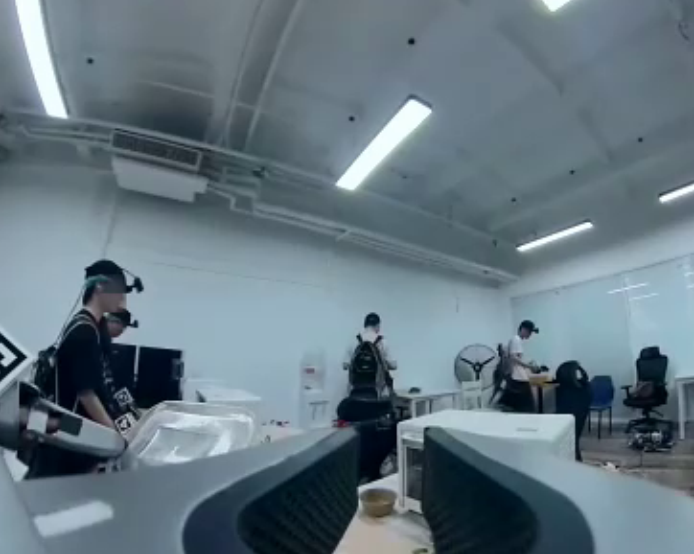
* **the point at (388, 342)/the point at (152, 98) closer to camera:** point at (152, 98)
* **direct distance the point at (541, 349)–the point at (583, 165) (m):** 3.14
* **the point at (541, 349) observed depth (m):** 4.27
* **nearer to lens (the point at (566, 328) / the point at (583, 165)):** point at (583, 165)
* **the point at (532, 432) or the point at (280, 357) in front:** point at (532, 432)
